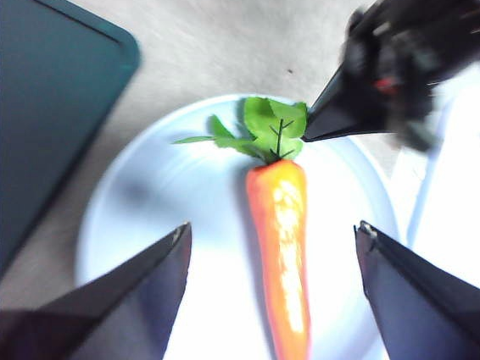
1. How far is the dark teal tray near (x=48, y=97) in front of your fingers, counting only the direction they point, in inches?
7.4 inches.
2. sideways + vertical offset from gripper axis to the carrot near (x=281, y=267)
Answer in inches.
Shift 0.2 inches to the right and 3.7 inches down.
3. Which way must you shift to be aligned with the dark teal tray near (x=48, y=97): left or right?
Pretty sure it's left.
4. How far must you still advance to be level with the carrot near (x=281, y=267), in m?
That'd be 0.108 meters.
